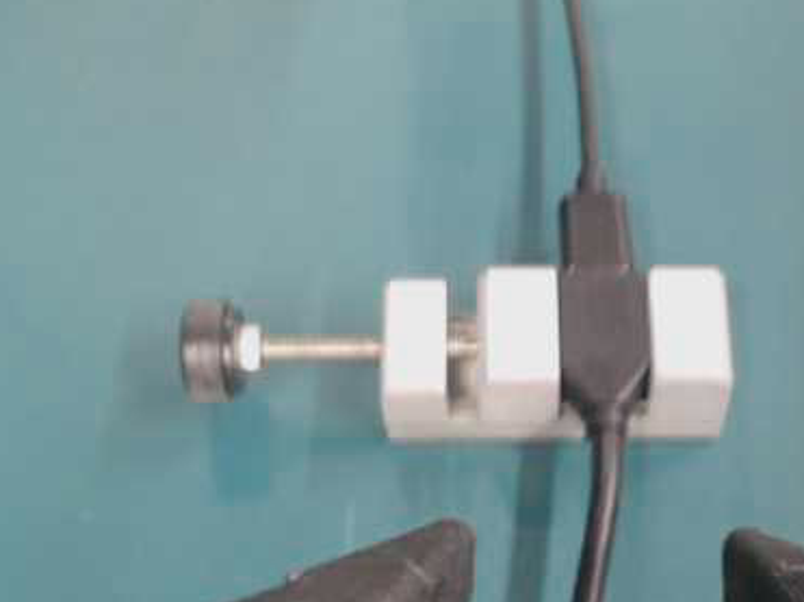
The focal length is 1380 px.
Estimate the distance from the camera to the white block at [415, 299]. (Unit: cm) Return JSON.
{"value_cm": 25.0}
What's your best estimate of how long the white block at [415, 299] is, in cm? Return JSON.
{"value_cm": 2.8}
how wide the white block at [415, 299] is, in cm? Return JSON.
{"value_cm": 1.1}
